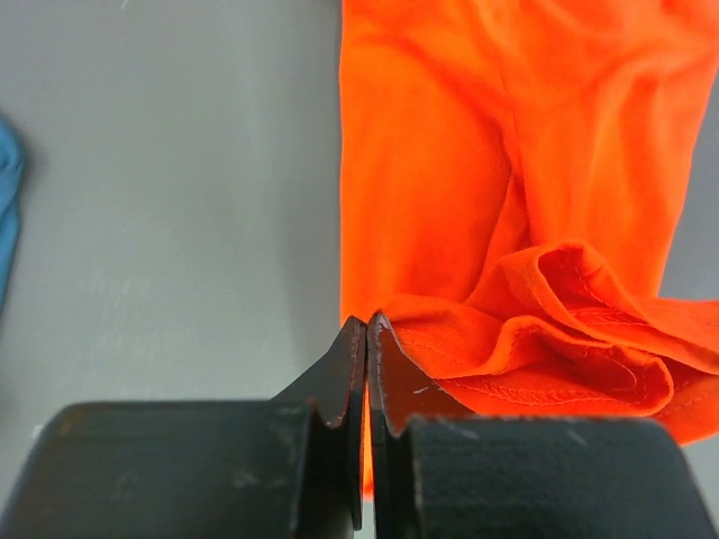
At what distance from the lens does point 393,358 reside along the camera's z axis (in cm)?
10.3

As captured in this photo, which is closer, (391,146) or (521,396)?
(521,396)

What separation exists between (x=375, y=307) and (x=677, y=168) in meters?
0.172

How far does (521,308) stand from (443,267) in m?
0.046

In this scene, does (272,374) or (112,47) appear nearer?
(112,47)

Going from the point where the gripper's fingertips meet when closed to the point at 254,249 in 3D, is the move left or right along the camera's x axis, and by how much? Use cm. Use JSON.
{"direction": "left", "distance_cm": 5.8}

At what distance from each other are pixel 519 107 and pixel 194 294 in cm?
18.5

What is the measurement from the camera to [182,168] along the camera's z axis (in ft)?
0.703

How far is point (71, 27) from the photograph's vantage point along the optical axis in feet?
0.645

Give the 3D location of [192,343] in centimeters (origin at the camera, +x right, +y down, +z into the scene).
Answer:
(-9.2, 3.9, 23.4)

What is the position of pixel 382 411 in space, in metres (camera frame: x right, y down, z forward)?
(0.003, 0.023, 0.072)

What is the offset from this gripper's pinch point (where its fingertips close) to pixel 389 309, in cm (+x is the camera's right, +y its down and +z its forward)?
(0.9, -0.3, 3.3)

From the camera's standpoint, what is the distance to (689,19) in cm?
20.9

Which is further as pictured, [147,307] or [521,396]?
[147,307]

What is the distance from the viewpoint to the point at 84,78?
0.202m

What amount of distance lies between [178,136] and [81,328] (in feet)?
0.368

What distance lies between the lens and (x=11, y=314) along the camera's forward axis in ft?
0.728

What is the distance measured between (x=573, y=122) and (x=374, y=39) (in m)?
0.101

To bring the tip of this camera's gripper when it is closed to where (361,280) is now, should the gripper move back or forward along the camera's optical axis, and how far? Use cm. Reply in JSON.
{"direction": "forward", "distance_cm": 6.5}

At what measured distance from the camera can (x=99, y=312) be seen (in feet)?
0.741

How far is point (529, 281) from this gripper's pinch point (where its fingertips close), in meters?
0.066

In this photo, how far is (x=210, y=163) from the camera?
21.5cm

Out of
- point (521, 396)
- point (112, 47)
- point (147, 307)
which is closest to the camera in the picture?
point (521, 396)

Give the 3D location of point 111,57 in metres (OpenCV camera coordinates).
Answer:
(-0.117, -0.098, 0.201)

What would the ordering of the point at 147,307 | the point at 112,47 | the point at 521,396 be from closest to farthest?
the point at 521,396
the point at 112,47
the point at 147,307

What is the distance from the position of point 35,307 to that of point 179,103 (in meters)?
0.128

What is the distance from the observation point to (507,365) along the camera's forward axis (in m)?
0.174
